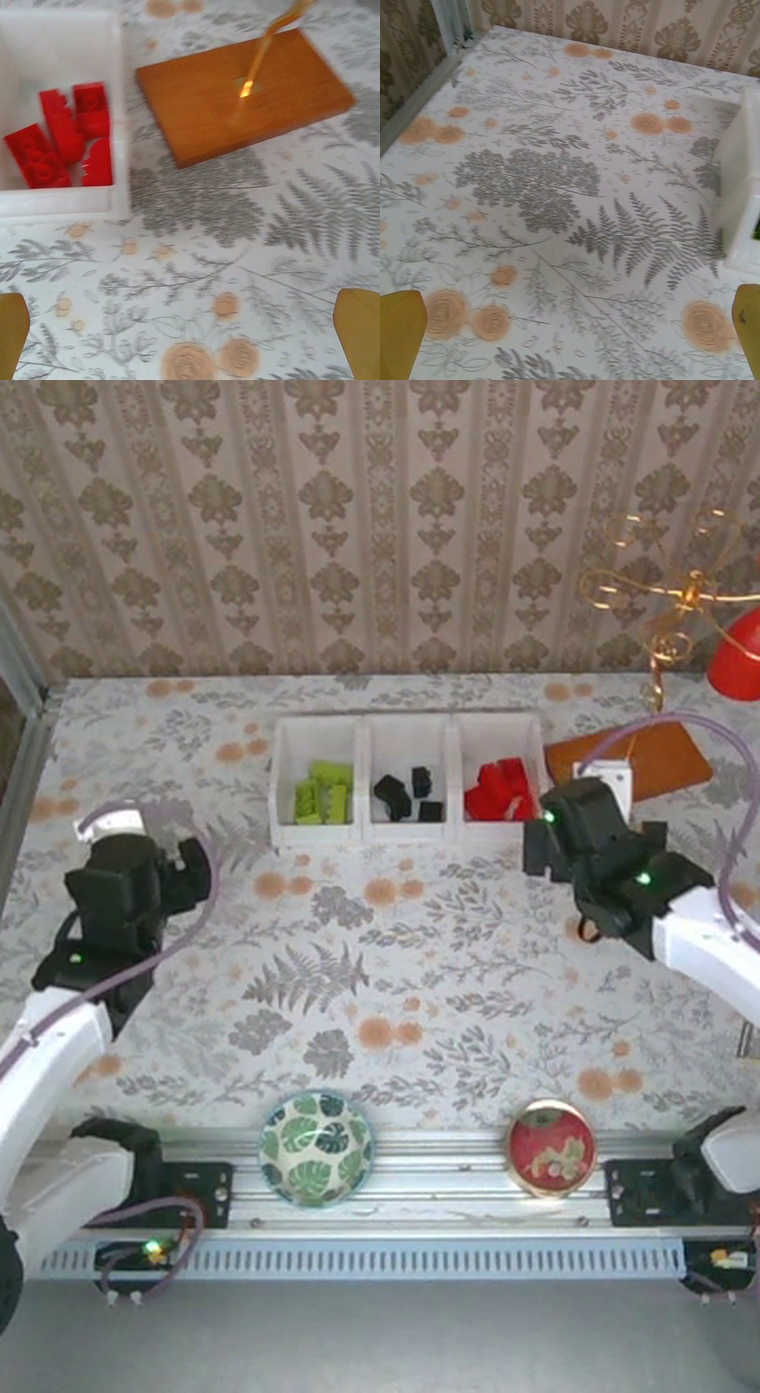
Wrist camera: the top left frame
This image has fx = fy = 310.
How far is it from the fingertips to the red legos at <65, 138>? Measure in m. 0.221
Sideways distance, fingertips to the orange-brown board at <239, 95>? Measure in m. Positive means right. 0.065
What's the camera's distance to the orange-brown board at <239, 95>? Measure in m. 0.321
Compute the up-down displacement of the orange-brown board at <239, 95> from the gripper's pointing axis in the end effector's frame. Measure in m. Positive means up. 0.025
